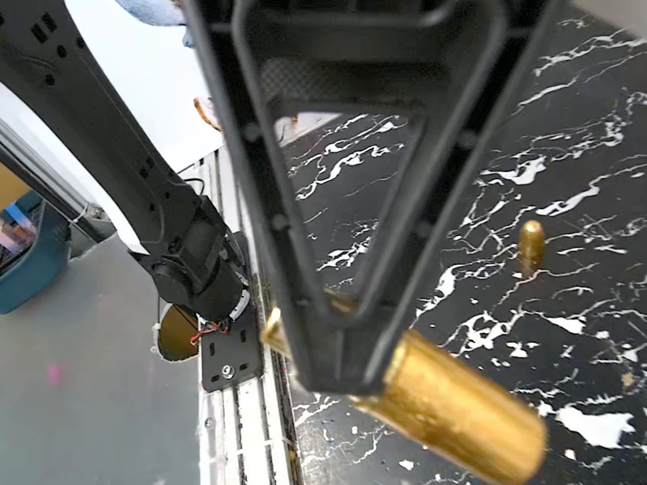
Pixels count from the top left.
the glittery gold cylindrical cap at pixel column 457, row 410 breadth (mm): 17
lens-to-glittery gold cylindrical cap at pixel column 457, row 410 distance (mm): 79
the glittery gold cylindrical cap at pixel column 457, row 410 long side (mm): 34
